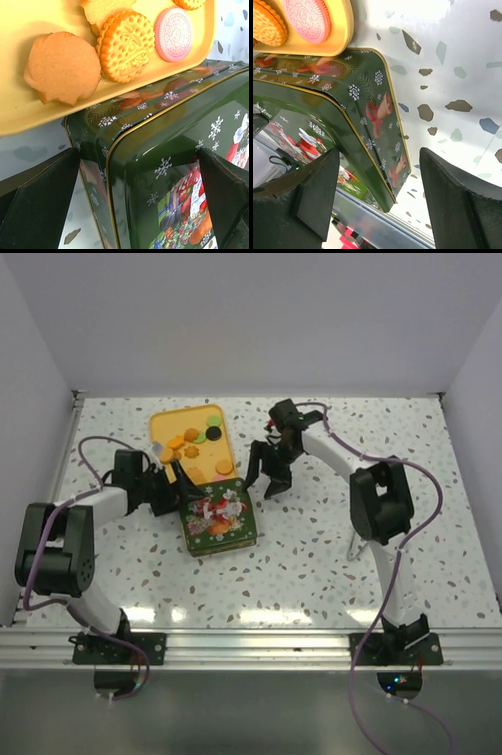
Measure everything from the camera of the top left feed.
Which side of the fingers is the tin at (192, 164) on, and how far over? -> 0.035 m to the right
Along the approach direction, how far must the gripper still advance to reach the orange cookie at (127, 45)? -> About 0.047 m
